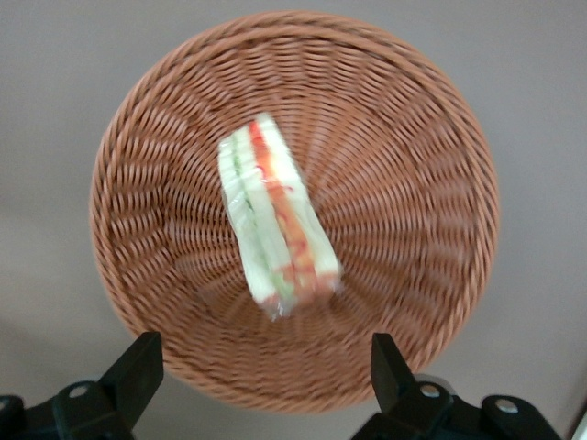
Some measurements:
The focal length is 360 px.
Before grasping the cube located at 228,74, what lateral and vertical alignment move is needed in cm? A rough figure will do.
No cube in view
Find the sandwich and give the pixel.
276,221
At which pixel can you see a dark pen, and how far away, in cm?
Not in frame
